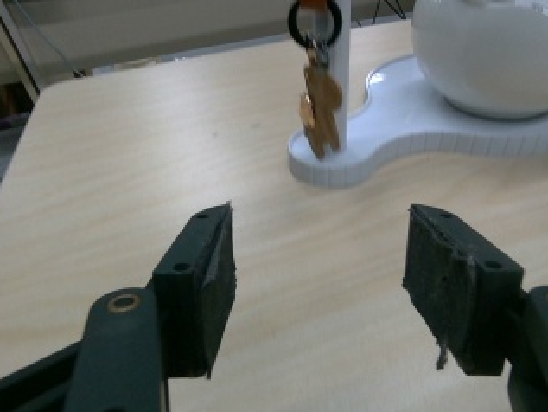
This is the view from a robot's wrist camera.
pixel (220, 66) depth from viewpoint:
423 mm
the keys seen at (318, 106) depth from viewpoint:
220 mm
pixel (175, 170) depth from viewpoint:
265 mm
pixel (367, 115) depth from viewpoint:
275 mm
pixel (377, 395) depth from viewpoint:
137 mm
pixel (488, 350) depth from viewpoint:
72 mm
